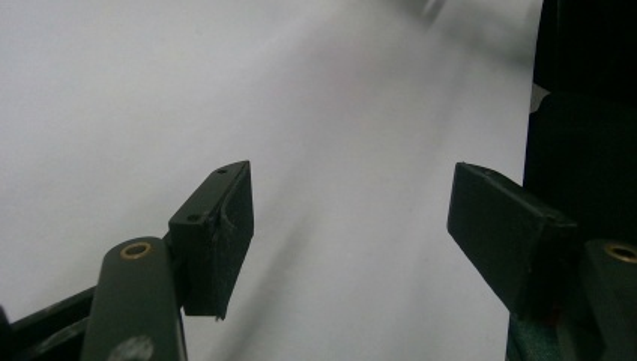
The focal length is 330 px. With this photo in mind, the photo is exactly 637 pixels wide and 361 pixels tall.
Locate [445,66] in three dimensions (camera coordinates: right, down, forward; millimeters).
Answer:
(109, -98, 280)

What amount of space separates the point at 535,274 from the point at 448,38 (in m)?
0.290

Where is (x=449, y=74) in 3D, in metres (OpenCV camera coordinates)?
(0.112, -0.090, 0.277)

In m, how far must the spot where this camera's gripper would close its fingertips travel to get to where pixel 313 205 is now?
0.071

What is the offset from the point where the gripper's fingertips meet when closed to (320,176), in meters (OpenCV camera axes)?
(-0.009, -0.004, 0.080)

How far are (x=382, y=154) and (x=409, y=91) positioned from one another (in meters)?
0.071

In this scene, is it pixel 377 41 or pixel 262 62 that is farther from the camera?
pixel 377 41

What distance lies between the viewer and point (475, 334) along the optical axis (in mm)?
165

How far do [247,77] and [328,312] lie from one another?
15.4 cm

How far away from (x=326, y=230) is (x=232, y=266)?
9.6 cm

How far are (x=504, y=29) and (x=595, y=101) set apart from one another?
127 mm

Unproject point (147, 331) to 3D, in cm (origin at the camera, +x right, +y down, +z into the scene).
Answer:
(-2.5, 2.2, 4.8)

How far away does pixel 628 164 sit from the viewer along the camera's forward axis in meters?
0.218

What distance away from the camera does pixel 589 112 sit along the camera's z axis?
255mm

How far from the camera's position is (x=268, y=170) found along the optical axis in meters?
0.184

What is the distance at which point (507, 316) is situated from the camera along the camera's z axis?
0.574 feet

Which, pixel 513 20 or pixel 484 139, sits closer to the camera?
pixel 484 139

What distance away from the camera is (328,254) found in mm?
168

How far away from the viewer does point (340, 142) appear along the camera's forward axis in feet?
0.683

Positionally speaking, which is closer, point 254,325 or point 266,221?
point 254,325

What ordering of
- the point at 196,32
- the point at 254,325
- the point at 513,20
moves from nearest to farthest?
the point at 254,325
the point at 196,32
the point at 513,20

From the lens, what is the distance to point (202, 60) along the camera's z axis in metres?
0.215

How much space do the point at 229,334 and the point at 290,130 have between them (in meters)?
0.119

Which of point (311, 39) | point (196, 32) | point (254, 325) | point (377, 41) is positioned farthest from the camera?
point (377, 41)

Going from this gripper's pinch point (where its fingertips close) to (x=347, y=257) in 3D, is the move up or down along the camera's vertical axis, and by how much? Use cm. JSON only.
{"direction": "down", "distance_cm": 3.8}

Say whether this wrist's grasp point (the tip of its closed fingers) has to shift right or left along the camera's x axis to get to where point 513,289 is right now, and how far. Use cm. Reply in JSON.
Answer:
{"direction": "right", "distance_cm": 3.7}

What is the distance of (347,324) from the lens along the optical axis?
0.153m
